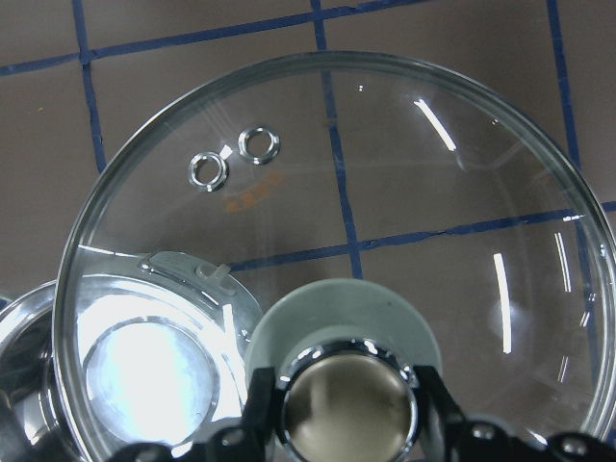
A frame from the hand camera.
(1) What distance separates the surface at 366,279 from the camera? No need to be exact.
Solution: About 46 cm.
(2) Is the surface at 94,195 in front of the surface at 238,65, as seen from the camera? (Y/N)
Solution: Y.
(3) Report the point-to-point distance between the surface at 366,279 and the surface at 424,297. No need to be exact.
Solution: About 6 cm.
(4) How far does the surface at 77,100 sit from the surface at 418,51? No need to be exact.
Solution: About 35 cm.
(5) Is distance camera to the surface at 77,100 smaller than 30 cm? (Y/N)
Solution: N.
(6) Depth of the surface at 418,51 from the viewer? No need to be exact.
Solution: About 45 cm.
